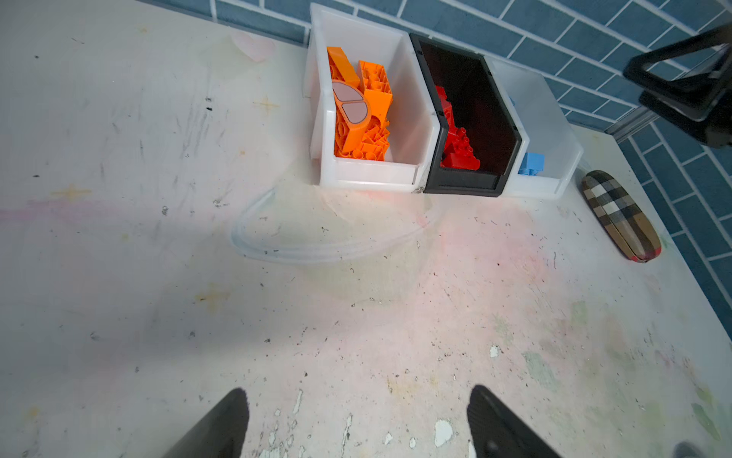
What forward advance puts the fingertips level with the orange plastic brick near x=374, y=86? I need it in mm.
The orange plastic brick near x=374, y=86 is 275 mm ahead.
How big is the sideways gap from the hand to the white bin near x=370, y=42, and which way? I need it in mm.
About 15 mm to the right, I think.
What forward advance puts the fingertips level with the white bin near x=370, y=42? I need it in mm.
That'd be 314 mm.
